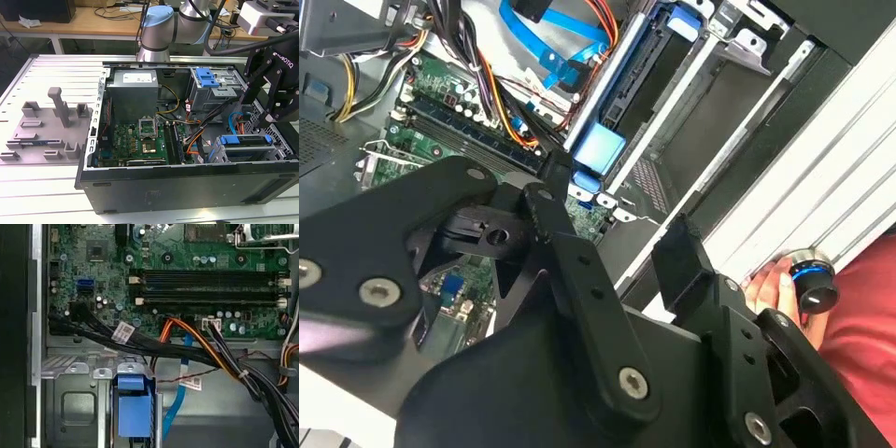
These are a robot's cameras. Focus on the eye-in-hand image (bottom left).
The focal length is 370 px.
Question: Depth to the point at [237, 375], please.
Answer: 0.330m

Question: Guess how far the point at [238, 261] is from the lens.
Answer: 0.381m

Question: Estimate the camera's range to the cage rails @ [134, 404].
Answer: 0.237m

Question: How far away from the viewer does the point at [56, 437] sit?
Answer: 0.383m

Question: Is the point at [251, 229] out past 0.57m from the camera? Reply YES or NO.
Answer: NO

